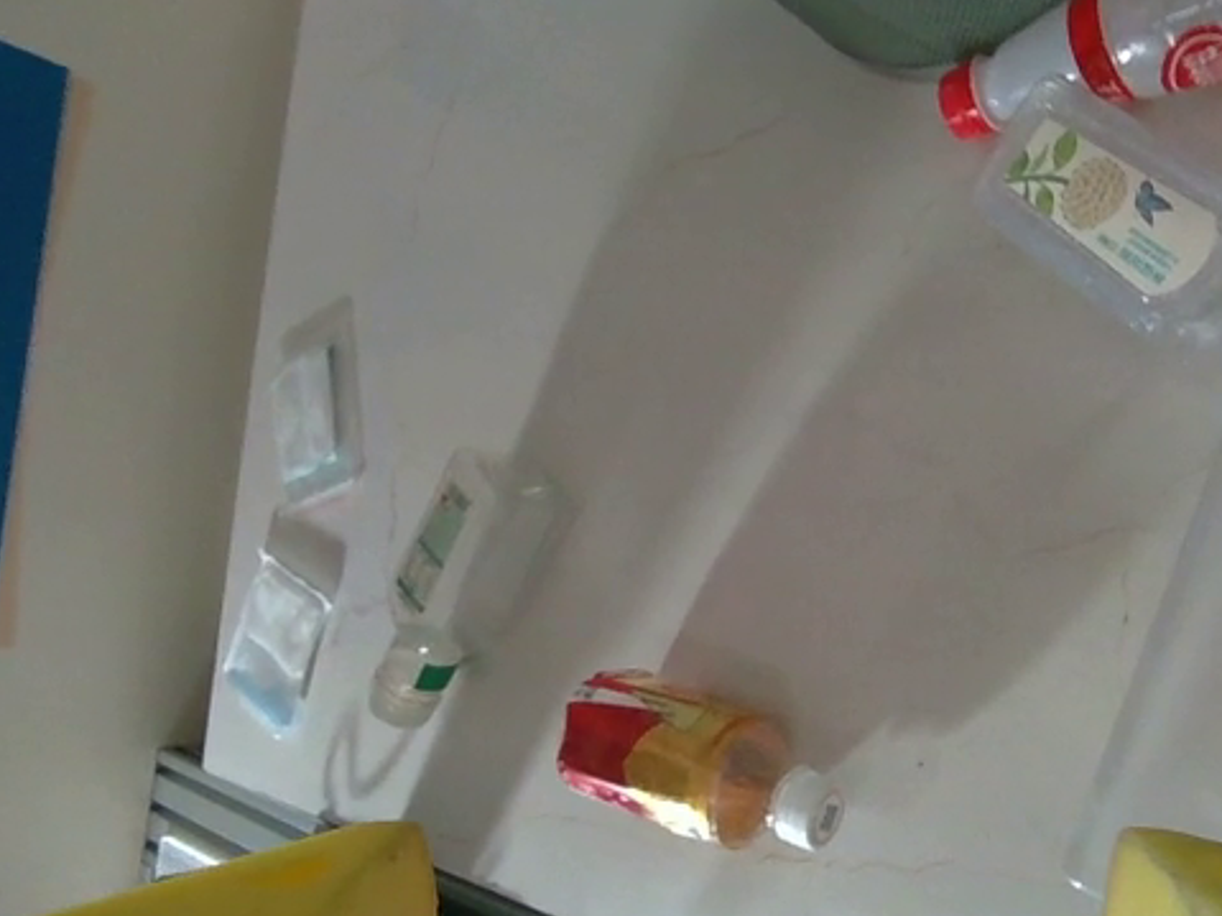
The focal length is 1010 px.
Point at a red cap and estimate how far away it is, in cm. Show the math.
Pixel: (955, 95)
Endpoints: (952, 73), (974, 138)
Span in the image = sqrt((974 - 952)^2 + (138 - 73)^2) = 69 px
Actual span: about 2.8 cm
Depth = focal length * actual span / span in the image = 1010 * 2.8 / 69 = 41.0 cm
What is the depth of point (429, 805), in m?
0.602
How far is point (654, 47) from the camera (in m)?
0.555
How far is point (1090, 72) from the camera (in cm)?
37.2
